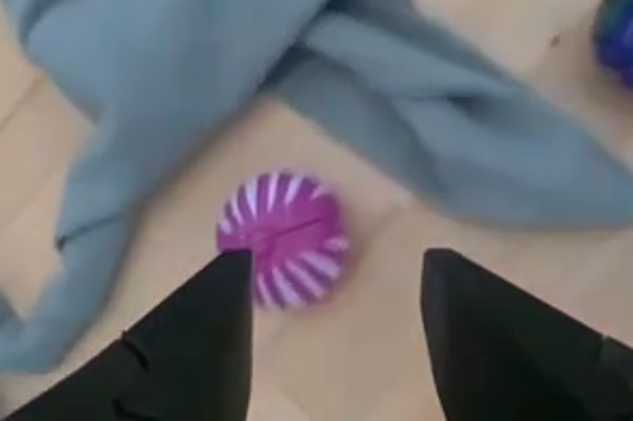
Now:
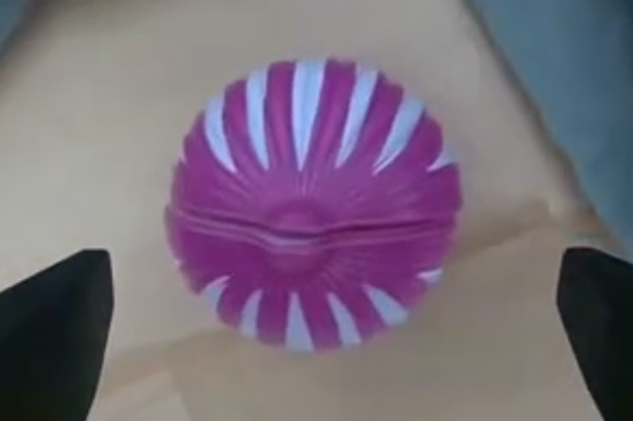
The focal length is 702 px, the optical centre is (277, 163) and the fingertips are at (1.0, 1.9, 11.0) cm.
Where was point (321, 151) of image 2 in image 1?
[262, 206]
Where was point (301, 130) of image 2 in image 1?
[251, 202]
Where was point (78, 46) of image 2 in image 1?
[162, 224]
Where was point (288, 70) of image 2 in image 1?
[244, 185]
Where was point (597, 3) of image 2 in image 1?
[372, 106]
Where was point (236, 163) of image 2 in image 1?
[231, 227]
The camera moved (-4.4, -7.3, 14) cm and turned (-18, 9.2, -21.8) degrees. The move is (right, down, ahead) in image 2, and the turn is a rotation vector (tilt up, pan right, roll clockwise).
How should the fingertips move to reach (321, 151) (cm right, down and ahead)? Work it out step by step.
In image 1: (262, 206)
Lens distortion: small
Without the rotation = (262, 206) rotated by (18, -9.2, 21.8) degrees = (175, -46)
Parallax in y = -46 - 151 = -197 px
Pixels from centre = -46 - 163 = -209 px
Depth = (focal length × move down - pixels from centre × move ahead) / parallax = (702 × (-7.3) - (-209) × 14) / (-197) = (-5124.6 - (-2926)) / (-197) = -2198.6 / (-197) = 11.2 cm
Right of the camera = (x - centre x) × depth / focal length = (321 - 277) × 11.2 / 702 = 0.7 cm
Down from the camera = (y - centre y) × depth / focal length = (151 - 163) × 11.2 / 702 = -0.2 cm
Offset = (right, down, depth) - fingertips = (0.7, -0.2, 11.2) - (1.0, 1.9, 11.0) = (-0.3, -2.1, 0.2) cm
Between the fingers? no
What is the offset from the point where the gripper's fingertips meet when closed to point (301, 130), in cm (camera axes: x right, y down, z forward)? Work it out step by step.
In image 1: (251, 202)
Lens distortion: small
Without the rotation = (251, 202) rotated by (18, -9.2, 21.8) degrees = (165, -55)
Parallax in y = -55 - 130 = -185 px
Pixels from centre = -55 - 163 = -218 px
Depth = (focal length × move down - pixels from centre × move ahead) / parallax = (702 × (-7.3) - (-218) × 14) / (-185) = (-5124.6 - (-3052)) / (-185) = -2072.6 / (-185) = 11.2 cm
Right of the camera = (x - centre x) × depth / focal length = (301 - 277) × 11.2 / 702 = 0.4 cm
Down from the camera = (y - centre y) × depth / focal length = (130 - 163) × 11.2 / 702 = -0.5 cm
Offset = (right, down, depth) - fingertips = (0.4, -0.5, 11.2) - (1.0, 1.9, 11.0) = (-0.6, -2.4, 0.2) cm
Between the fingers? no
